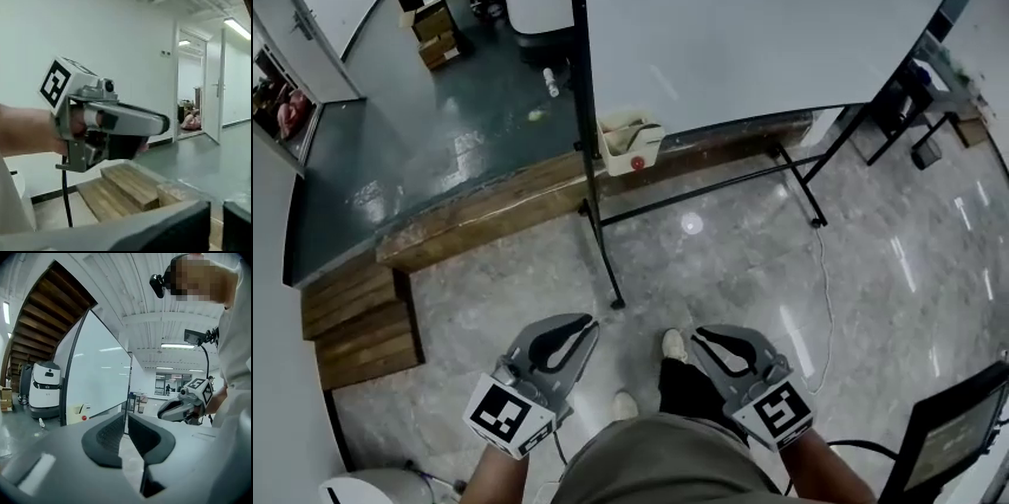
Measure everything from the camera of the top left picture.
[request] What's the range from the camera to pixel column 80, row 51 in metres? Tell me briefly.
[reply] Depth: 2.06 m.
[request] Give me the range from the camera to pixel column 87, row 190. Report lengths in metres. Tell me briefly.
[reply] Around 2.07 m.
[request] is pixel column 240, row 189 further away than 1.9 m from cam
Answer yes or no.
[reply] No.
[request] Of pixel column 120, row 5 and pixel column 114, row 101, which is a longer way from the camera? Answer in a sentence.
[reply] Pixel column 120, row 5 is farther.
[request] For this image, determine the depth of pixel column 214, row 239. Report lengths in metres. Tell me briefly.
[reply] Around 1.07 m.
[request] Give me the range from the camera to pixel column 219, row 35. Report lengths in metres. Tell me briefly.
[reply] Depth: 2.36 m.
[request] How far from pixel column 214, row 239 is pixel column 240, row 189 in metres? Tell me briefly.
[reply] Looks like 0.50 m.
